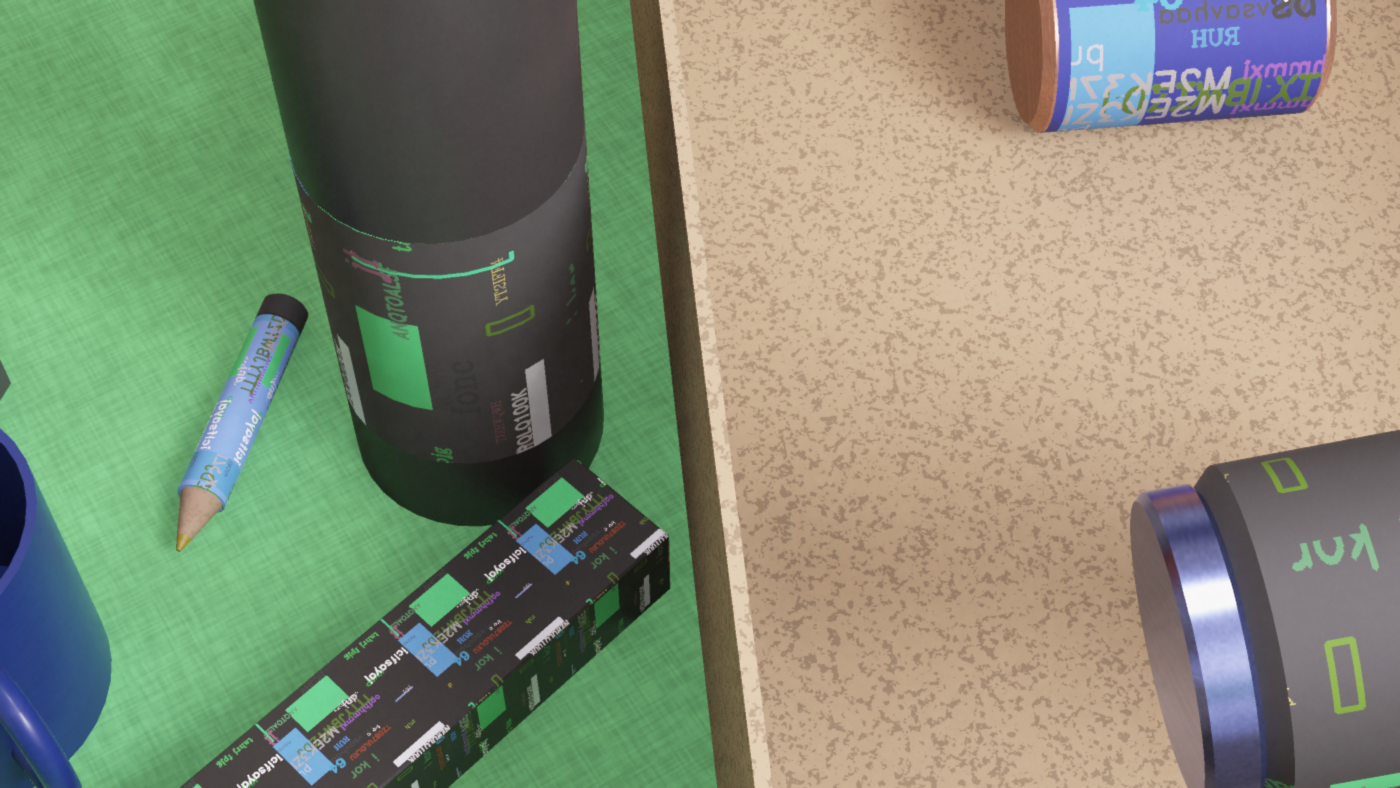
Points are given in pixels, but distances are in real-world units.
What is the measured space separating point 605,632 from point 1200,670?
0.839 feet

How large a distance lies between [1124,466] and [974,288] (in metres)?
0.09

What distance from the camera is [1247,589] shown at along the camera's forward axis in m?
0.51

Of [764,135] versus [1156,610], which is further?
[764,135]

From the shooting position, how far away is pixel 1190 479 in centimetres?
75.7

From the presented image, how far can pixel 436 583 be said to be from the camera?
69.5 cm

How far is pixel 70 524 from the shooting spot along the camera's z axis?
2.461ft

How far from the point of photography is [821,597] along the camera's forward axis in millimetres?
730

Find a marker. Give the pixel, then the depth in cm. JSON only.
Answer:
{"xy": [238, 414], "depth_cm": 75.6}

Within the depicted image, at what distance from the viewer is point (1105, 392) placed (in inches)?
30.62

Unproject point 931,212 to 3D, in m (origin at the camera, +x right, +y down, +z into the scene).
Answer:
(0.088, -0.069, 0.825)

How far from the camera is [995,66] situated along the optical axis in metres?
0.87

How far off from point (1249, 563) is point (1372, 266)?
337mm

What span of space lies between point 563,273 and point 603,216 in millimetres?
166

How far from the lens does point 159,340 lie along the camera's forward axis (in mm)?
795

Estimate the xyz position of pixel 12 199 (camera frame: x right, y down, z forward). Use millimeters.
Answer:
(-263, -75, 833)

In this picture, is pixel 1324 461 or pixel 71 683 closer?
pixel 1324 461

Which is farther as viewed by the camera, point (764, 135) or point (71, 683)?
point (764, 135)
